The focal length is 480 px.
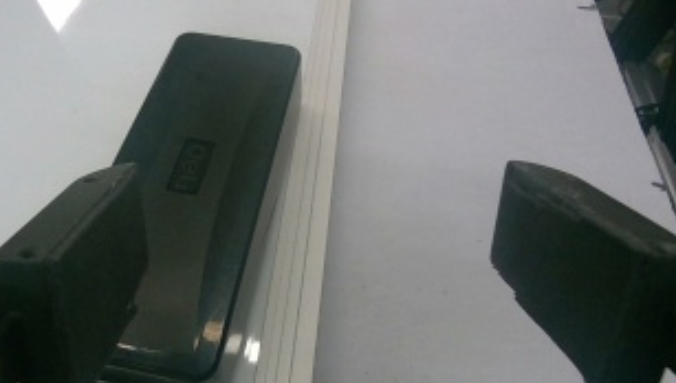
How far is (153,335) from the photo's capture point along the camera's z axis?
0.393 feet

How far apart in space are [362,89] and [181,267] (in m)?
0.14

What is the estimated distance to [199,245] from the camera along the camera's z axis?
135 mm

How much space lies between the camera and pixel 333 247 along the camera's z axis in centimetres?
18.3

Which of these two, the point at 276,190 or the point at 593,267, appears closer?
the point at 593,267

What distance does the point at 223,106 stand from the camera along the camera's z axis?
16.6cm

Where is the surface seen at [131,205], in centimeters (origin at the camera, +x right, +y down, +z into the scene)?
(-3.8, 0.3, 8.5)

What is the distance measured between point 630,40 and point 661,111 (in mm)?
210

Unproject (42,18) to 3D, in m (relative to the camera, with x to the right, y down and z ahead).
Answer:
(-0.154, -0.091, 0.235)

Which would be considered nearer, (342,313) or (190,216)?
(190,216)

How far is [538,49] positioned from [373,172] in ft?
0.41

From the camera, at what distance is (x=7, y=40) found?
0.22 metres

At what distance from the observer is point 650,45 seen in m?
1.23

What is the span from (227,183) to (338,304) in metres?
0.06

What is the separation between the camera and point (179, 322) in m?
0.12

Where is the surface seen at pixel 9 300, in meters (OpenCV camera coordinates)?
(-0.046, 0.015, 0.062)

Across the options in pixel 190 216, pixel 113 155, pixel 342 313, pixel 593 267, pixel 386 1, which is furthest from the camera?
pixel 386 1

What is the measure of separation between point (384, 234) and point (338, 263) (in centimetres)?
2.2

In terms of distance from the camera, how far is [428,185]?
0.20 metres

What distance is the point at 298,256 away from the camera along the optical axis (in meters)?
0.17

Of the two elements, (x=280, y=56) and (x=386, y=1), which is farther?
(x=386, y=1)

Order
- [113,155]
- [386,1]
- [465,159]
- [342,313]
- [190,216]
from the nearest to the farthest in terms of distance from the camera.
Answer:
[190,216] < [342,313] < [113,155] < [465,159] < [386,1]

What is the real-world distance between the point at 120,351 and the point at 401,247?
0.352ft
